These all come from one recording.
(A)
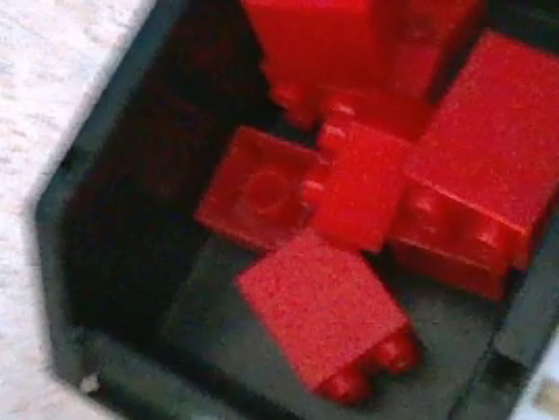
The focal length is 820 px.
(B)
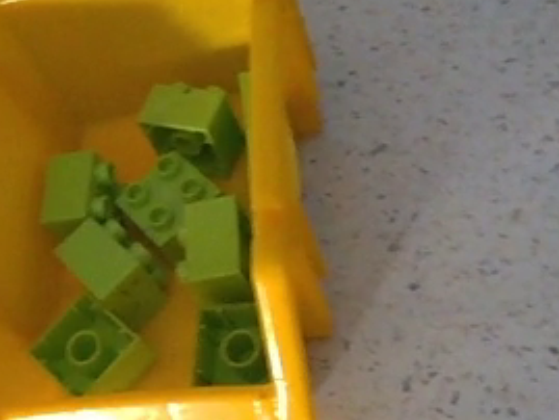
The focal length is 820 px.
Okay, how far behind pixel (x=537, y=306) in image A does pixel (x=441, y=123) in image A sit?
0.031 m, approximately.

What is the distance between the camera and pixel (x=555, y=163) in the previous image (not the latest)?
Pixel (x=555, y=163) in the previous image (not the latest) sits about 0.181 m away.

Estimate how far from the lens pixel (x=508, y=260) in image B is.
Approximately 0.288 m.

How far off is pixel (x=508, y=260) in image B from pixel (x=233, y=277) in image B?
The distance is about 0.095 m.

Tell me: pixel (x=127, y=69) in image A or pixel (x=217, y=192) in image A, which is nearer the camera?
I'd say pixel (x=127, y=69) in image A.

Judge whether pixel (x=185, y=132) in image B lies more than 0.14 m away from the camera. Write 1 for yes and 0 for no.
1

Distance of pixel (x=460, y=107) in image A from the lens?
The depth is 0.191 m.

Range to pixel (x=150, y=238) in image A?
Pixel (x=150, y=238) in image A sits about 0.235 m away.

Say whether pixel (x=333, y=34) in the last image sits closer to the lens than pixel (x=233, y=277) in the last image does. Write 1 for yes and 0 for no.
0

